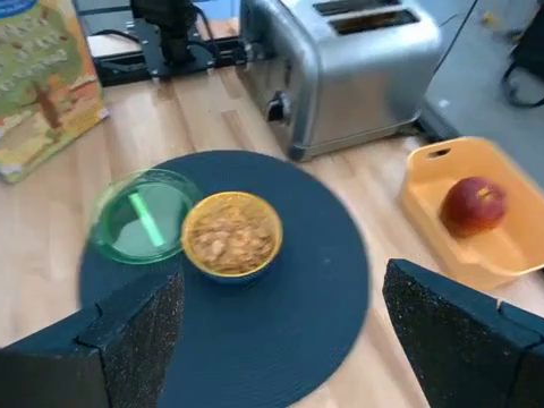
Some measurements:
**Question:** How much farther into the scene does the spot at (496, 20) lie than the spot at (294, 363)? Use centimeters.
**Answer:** 238.2 cm

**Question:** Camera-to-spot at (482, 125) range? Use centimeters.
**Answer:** 206.7 cm

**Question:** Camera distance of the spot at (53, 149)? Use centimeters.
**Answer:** 56.6 cm

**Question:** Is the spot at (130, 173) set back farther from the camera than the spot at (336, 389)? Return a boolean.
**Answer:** true

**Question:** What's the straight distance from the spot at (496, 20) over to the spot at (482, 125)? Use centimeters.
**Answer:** 128.0 cm

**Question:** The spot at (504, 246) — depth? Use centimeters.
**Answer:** 53.4 cm

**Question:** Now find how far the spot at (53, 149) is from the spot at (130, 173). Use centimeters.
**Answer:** 13.3 cm

